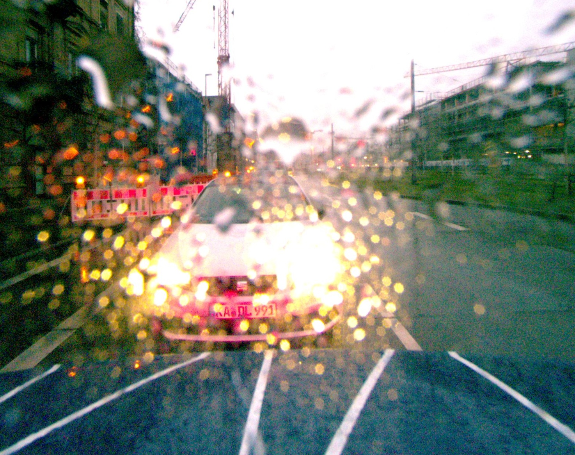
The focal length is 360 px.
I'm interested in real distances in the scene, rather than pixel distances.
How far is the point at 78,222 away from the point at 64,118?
7703 millimetres

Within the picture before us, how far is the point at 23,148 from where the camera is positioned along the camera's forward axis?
44.0 feet

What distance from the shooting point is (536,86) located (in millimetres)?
62608

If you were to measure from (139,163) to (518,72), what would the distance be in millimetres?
73881

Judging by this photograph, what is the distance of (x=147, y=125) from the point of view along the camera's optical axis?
25.0 meters

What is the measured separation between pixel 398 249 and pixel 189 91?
1170 inches

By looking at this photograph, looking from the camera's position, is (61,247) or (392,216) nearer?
(61,247)

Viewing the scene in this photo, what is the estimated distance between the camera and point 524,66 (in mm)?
63492

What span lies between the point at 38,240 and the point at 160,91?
57.4ft

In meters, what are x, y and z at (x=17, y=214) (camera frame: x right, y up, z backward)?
(-9.18, 0.48, -11.71)

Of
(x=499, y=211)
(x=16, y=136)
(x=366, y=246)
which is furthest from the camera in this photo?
(x=16, y=136)

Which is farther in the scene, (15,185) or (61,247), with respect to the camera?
(15,185)

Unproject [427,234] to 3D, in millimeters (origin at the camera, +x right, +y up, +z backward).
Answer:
(3159, -81, -8358)

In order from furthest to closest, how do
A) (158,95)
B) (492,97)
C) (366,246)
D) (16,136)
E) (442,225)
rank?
(492,97)
(158,95)
(16,136)
(442,225)
(366,246)

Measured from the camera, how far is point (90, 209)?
1013cm

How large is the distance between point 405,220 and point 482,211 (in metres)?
3.17

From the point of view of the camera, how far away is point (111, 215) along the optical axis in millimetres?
9527

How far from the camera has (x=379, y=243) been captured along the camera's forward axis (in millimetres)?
7610

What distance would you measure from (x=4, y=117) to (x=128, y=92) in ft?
37.2

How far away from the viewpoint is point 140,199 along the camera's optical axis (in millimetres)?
10716

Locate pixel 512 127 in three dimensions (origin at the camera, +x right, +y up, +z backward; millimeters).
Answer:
(44084, 20006, -69722)

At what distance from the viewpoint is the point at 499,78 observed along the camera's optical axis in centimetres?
7156

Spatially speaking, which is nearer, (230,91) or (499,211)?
(499,211)
